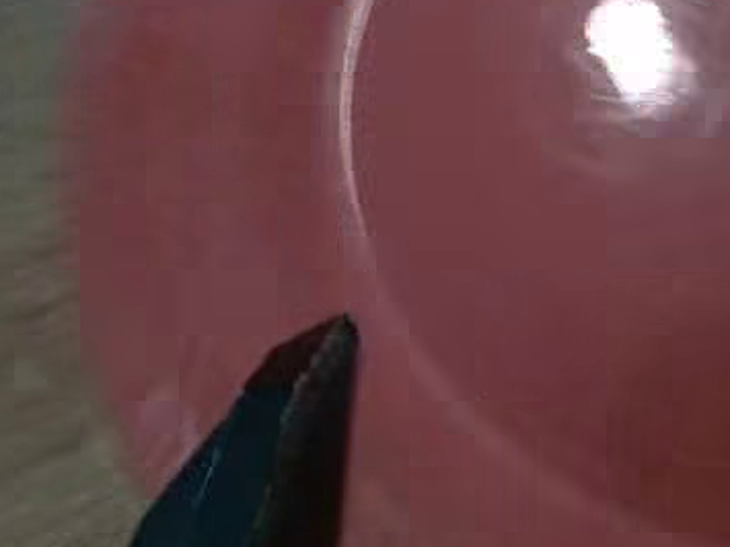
**Question:** Tell me the distance from the viewpoint to point x=455, y=21.
**Answer:** 12.2 centimeters.

**Question:** What's the depth of point x=696, y=311 in this frame?
**Answer:** 10.6 centimeters.

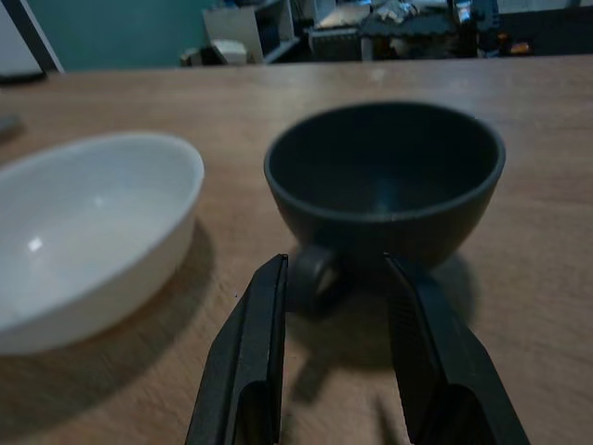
**Question:** Tell me the distance from the viewpoint to point x=228, y=303.
**Answer:** 18.4 centimeters.

**Question:** What's the depth of point x=530, y=353 in this frame?
**Answer:** 13.9 centimeters.

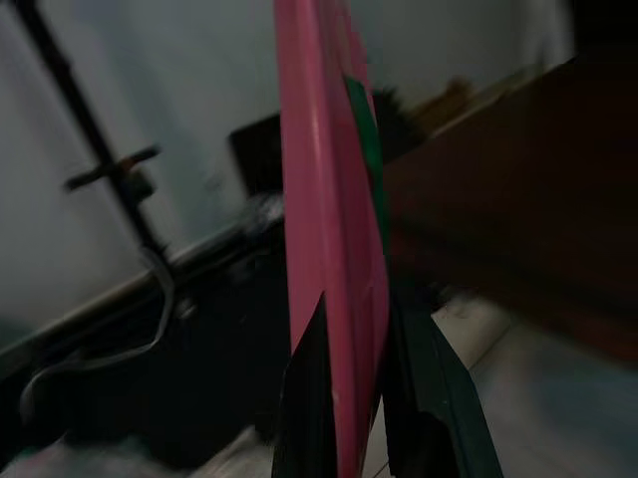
**Question:** Tell me the distance from the viewpoint to point x=439, y=338.
**Answer:** 8.0 centimeters.

**Question:** What's the depth of point x=434, y=349 in this frame?
**Answer:** 7.6 centimeters.

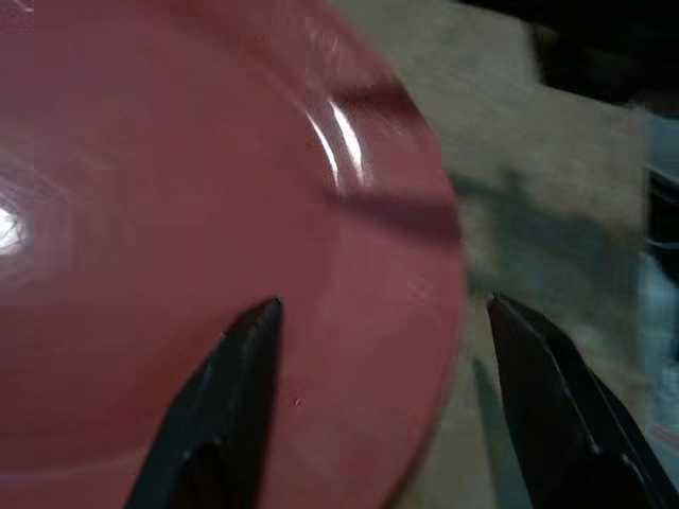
**Question:** Tell me the distance from the viewpoint to point x=151, y=164.
**Answer:** 12.0 centimeters.

**Question:** What's the depth of point x=101, y=399 in this frame?
**Answer:** 9.3 centimeters.

